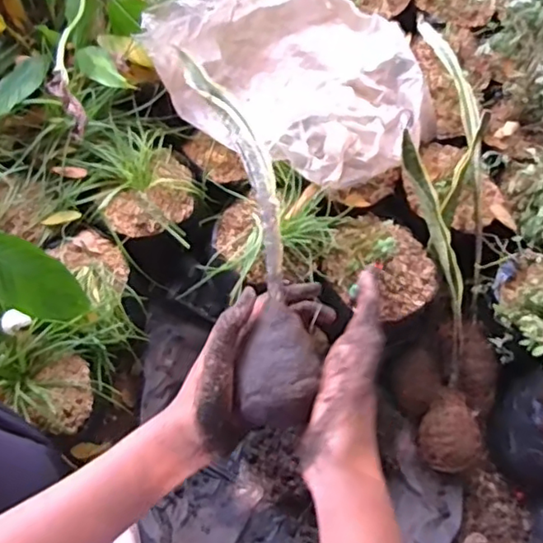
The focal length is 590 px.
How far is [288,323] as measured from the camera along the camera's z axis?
16.82 inches

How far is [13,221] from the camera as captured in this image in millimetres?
799

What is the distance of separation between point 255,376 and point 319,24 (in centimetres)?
68.2

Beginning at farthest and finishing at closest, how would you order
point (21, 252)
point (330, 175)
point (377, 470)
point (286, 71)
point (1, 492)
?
point (286, 71) → point (330, 175) → point (21, 252) → point (1, 492) → point (377, 470)

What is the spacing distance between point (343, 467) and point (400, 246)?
47.9 cm

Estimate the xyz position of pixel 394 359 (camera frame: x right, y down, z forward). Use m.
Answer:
(0.178, 0.128, 0.911)

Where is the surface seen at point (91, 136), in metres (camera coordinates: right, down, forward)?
(-0.262, -0.197, 0.834)

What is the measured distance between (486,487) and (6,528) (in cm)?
68.5

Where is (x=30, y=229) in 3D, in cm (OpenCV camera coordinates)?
(-33.4, -5.9, 79.8)

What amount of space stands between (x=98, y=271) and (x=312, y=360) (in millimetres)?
438

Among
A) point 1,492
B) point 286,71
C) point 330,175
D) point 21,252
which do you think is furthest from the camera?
point 286,71

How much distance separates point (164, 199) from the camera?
81.9 centimetres

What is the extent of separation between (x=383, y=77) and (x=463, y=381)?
0.445m

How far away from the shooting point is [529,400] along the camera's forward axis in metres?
0.785

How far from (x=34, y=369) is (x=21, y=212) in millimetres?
234

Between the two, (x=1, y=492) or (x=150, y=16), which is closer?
(x=1, y=492)

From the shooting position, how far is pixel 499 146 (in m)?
0.941

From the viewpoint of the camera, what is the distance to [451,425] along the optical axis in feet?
2.738

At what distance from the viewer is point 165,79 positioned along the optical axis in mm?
805

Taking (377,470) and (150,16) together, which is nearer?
(377,470)

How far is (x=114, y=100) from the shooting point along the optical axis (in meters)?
0.835

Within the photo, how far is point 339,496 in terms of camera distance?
387 millimetres
